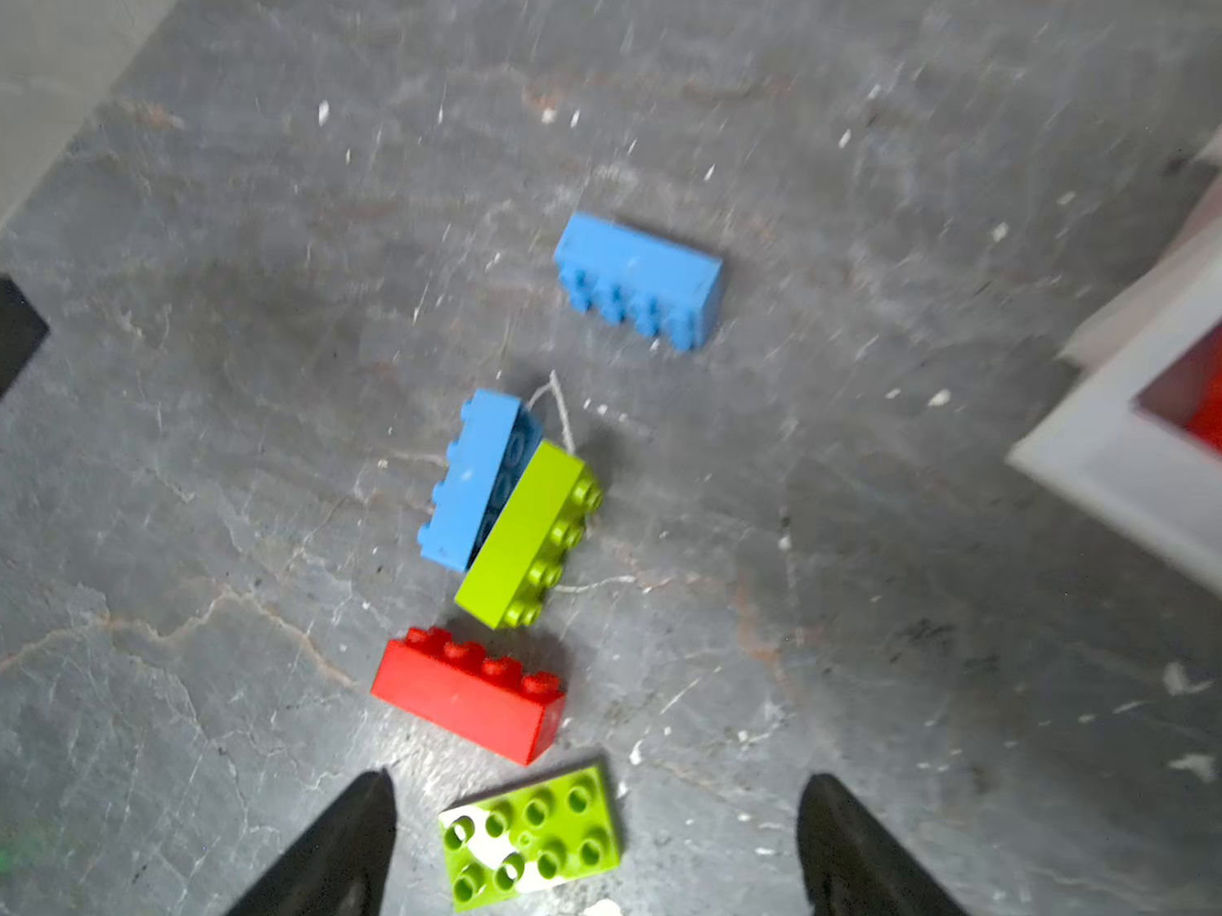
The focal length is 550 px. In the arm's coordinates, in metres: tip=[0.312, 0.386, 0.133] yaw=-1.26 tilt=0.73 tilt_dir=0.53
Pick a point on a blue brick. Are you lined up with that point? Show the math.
Blue brick: at (630, 274)
Going straight down, the gripper lands at: (654, 705)
Offset right in the image ≈ -0.001 m
Offset up in the image ≈ 0.150 m
Image right, in the arm's axes = (cos(yaw), sin(yaw)) = (cos(-1.26), sin(-1.26)) = (0.306, -0.952)
Image up, in the arm's axes = (-sin(yaw), cos(yaw)) = (0.952, 0.306)
Move = offset right * image right + offset up * image up = -0.001 * (0.306, -0.952) + 0.150 * (0.952, 0.306) = (0.142, 0.047) m
New position = tip + move = (0.312, 0.386) + (0.142, 0.047) = (0.454, 0.433) m
Distance to move = sqrt(0.142^2 + 0.047^2) = 0.150 m
Lined up (within 0.02 m)? 0.150 >= 0.02, so no
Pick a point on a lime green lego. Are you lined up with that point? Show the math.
Lime green lego: at (515, 568)
Going straight down, the gripper lands at: (654, 705)
Offset right in the image ≈ -0.046 m
Offset up in the image ≈ 0.047 m
Image right, in the arm's axes = (cos(yaw), sin(yaw)) = (cos(-1.26), sin(-1.26)) = (0.306, -0.952)
Image up, in the arm's axes = (-sin(yaw), cos(yaw)) = (0.952, 0.306)
Move = offset right * image right + offset up * image up = -0.046 * (0.306, -0.952) + 0.047 * (0.952, 0.306) = (0.031, 0.058) m
New position = tip + move = (0.312, 0.386) + (0.031, 0.058) = (0.343, 0.444) m
Distance to move = sqrt(0.031^2 + 0.058^2) = 0.066 m
Lined up (within 0.02 m)? 0.066 >= 0.02, so no
